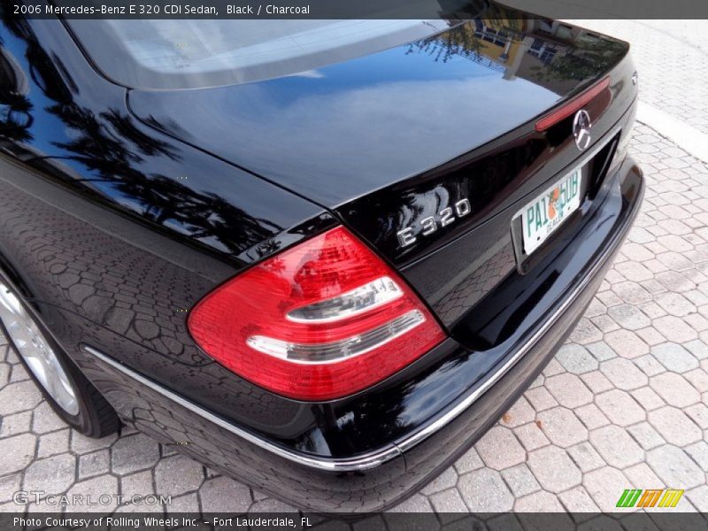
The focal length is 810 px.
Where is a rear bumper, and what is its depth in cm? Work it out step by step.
Position in the image: (414, 442)
Opposite edges: (211, 464), (640, 203)
Size in the image = √((640 − 211)² + (464 − 203)²) = 502 px
Real size ≈ 104.7 cm
Distance = focal length × real size ÷ size in the image = 810 × 104.7 ÷ 502 = 168.9 cm
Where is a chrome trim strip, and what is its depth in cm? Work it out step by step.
Position in the image: (424, 432)
Opposite edges: (189, 410), (623, 237)
Size in the image = √((623 − 189)² + (410 − 237)²) = 467 px
Real size ≈ 91.7 cm
Distance = focal length × real size ÷ size in the image = 810 × 91.7 ÷ 467 = 159.1 cm
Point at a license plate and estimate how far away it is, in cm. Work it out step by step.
Position in the image: (550, 210)
Opposite edges: (524, 250), (581, 167)
Size in the image = √((581 − 524)² + (250 − 167)²) = 101 px
Real size ≈ 23.0 cm
Distance = focal length × real size ÷ size in the image = 810 × 23.0 ÷ 101 = 184.5 cm
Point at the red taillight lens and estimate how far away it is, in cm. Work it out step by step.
Position in the image: (316, 320)
Opposite edges: (188, 326), (431, 315)
Size in the image = √((431 − 188)² + (326 − 315)²) = 243 px
Real size ≈ 44.9 cm
Distance = focal length × real size ÷ size in the image = 810 × 44.9 ÷ 243 = 149.7 cm
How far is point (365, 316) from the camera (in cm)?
150.4
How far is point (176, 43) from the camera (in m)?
1.76
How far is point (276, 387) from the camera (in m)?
1.54
